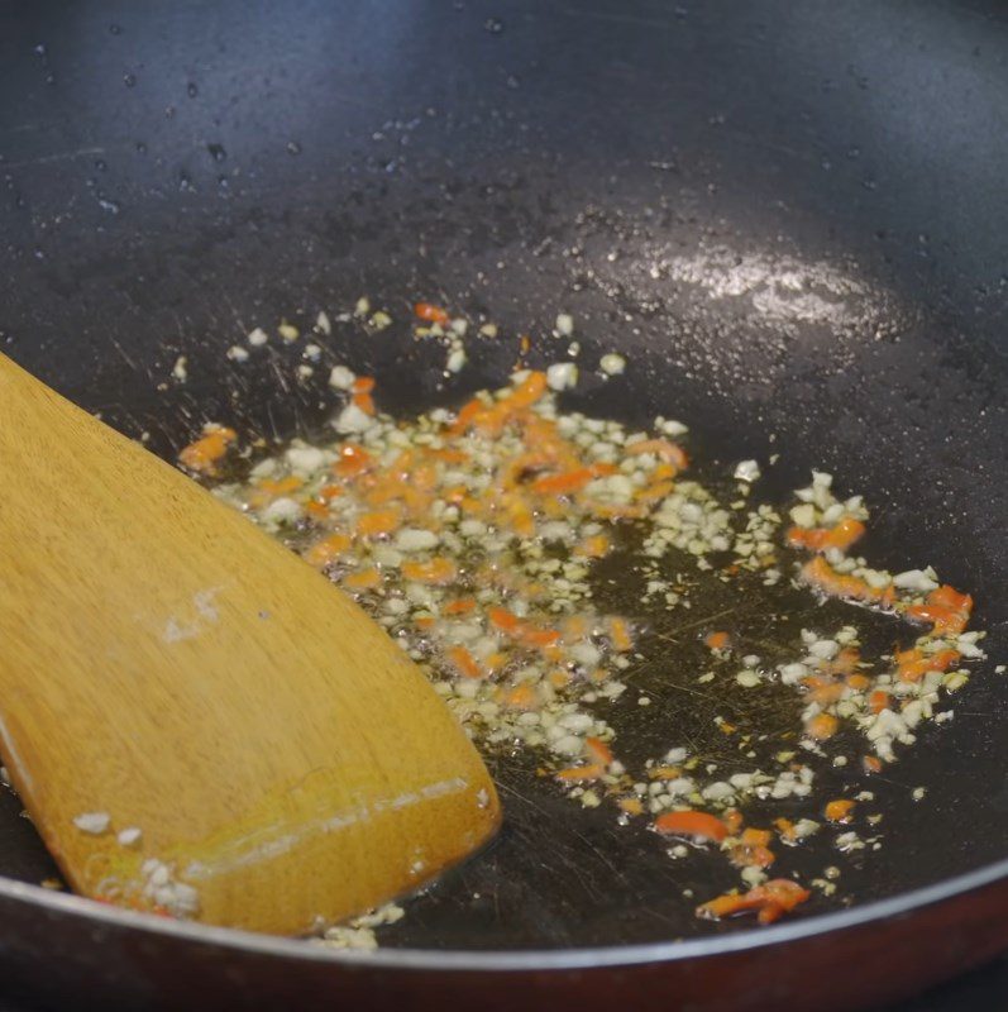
What's the camera depth reading for the orange chili flake at pixel [758, 901] in cm?
31.1 cm
I need the length of the orange chili flake at pixel [758, 901]. Measure in cm.
1.7 cm
